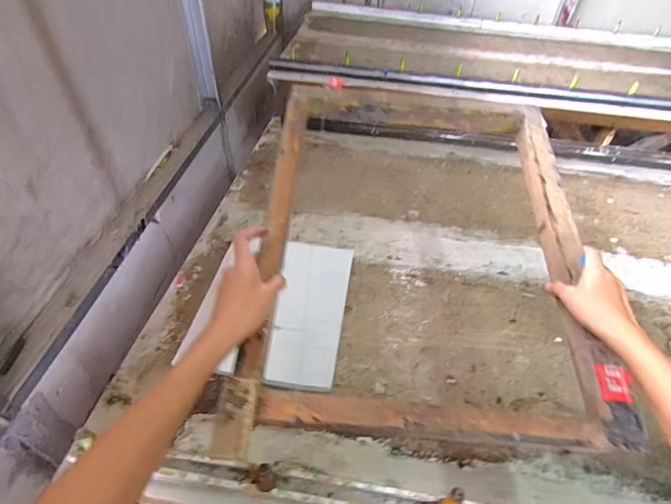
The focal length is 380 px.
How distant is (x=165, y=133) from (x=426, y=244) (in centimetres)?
97.1

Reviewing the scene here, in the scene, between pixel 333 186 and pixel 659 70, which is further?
pixel 659 70

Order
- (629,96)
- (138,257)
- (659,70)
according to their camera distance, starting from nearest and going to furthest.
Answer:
1. (138,257)
2. (629,96)
3. (659,70)

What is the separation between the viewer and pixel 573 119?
126.6 cm

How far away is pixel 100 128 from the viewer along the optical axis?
3.108 ft

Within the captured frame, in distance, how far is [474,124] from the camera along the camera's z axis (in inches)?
24.34

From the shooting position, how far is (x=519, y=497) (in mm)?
439

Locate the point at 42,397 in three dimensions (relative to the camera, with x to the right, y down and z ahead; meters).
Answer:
(-0.569, 0.282, 0.734)

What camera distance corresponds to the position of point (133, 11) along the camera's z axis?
1028 mm

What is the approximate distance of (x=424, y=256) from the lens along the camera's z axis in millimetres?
709

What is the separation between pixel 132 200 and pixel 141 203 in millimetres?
36

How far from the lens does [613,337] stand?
365mm

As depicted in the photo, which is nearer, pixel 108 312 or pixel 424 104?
pixel 424 104

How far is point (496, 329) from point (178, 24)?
4.369 feet

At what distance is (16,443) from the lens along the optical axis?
679mm

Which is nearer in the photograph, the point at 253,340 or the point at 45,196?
the point at 253,340

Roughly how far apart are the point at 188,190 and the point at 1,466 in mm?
840

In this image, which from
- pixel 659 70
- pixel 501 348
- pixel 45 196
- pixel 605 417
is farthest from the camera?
pixel 659 70

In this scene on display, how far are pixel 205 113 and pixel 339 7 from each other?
1010 millimetres

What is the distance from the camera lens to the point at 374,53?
1.440 m

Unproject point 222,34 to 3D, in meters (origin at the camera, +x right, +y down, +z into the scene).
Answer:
(-0.451, -0.866, 1.504)

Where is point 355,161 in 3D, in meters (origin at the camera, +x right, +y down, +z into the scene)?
(0.049, -0.219, 0.920)

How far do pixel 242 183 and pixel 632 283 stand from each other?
2.619 feet
